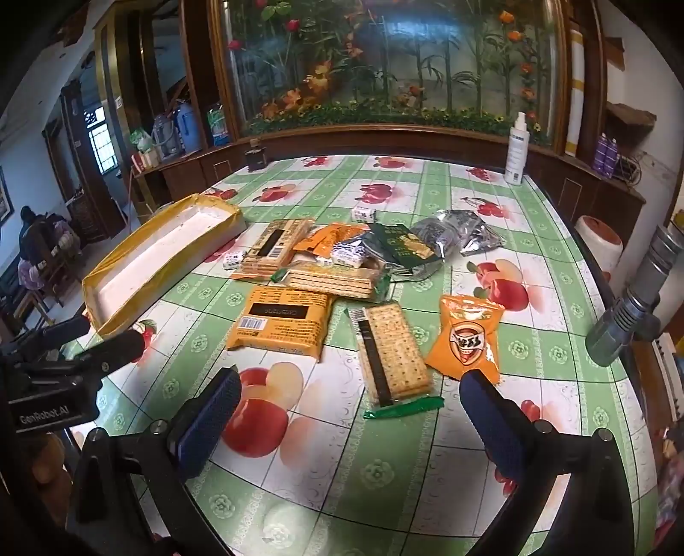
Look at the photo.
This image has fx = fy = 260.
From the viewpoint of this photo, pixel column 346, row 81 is 98.7 cm away.
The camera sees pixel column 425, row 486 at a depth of 13.8 cm.
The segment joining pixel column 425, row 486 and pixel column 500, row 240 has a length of 30.1 cm.
